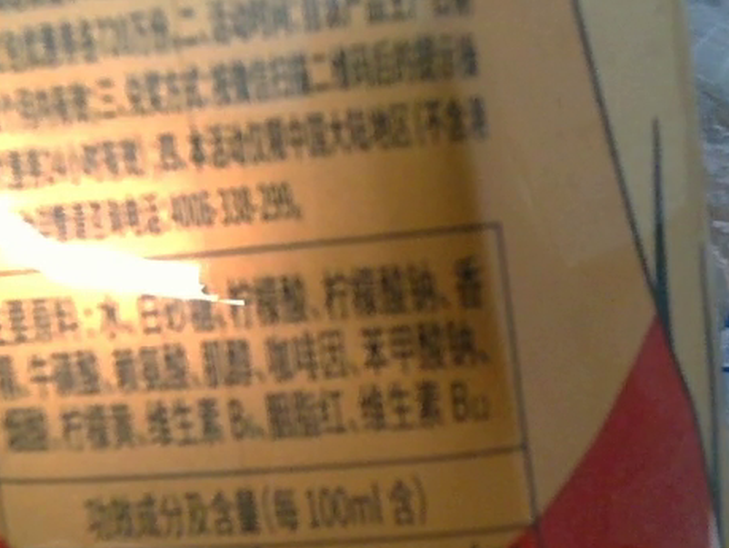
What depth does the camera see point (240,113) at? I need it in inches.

Approx. 1.9 in

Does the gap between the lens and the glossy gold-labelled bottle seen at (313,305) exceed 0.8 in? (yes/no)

Yes

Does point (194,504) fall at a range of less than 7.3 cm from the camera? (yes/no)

Yes

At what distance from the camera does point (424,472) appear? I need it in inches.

Approx. 1.8 in

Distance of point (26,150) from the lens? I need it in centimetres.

Approx. 4.8 cm

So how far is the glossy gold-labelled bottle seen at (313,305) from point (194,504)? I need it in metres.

Approx. 0.018 m

